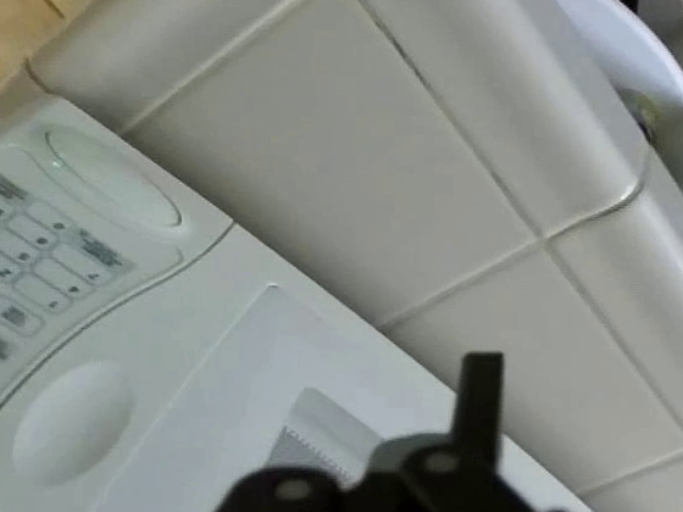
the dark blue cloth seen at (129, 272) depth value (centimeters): Not in this picture
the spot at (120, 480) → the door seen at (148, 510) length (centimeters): 1.4
